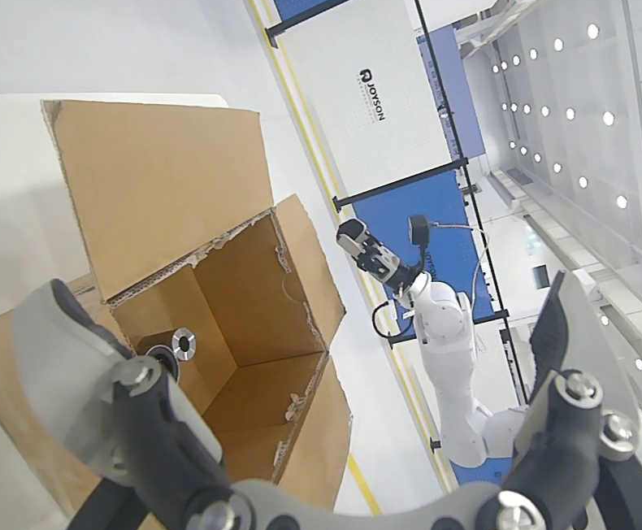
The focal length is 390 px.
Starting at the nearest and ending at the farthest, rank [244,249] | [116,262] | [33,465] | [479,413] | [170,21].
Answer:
[116,262]
[33,465]
[244,249]
[479,413]
[170,21]

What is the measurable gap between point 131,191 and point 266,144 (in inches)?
94.76

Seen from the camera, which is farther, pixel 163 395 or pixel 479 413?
pixel 479 413

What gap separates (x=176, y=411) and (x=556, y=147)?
8526 mm

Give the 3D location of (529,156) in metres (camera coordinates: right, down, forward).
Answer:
(4.102, -2.150, 7.199)

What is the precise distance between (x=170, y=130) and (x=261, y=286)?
0.291 m

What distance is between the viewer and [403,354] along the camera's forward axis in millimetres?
3770

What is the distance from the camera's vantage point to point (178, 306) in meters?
0.545

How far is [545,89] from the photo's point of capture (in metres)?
6.678

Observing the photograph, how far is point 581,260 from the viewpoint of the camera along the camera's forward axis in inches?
250.26

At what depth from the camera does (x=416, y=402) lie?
380.0 cm

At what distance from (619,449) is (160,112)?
335 mm

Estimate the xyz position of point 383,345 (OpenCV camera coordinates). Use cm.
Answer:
(58.1, 73.9, 356.8)

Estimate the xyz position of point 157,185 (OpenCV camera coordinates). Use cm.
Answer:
(-12.2, -5.9, 30.3)

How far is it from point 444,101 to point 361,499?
2.799 meters

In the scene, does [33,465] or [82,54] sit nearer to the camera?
[33,465]

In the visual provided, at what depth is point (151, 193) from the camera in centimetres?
29.8

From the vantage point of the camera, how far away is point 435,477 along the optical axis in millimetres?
3871

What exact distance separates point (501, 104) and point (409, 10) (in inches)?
205.16

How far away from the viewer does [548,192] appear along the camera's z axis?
7131 millimetres

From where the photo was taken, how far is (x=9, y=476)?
32.2cm

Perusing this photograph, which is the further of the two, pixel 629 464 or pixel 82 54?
pixel 82 54

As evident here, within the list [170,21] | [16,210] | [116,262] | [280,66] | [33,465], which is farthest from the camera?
[280,66]
